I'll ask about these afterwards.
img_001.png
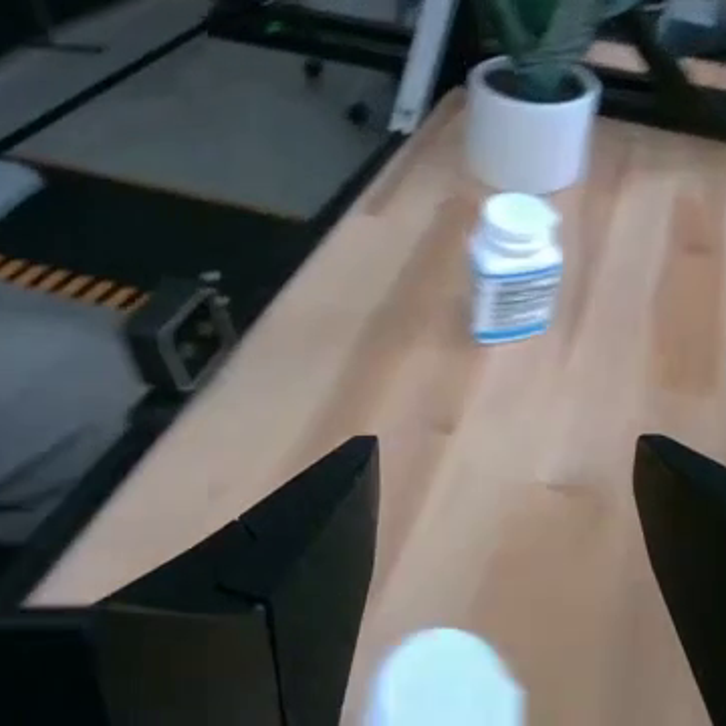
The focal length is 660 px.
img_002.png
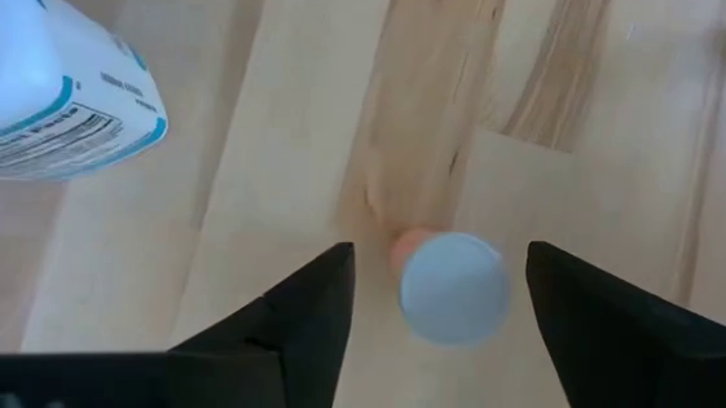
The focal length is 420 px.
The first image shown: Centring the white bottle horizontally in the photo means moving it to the left.
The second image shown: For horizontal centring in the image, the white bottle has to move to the right.
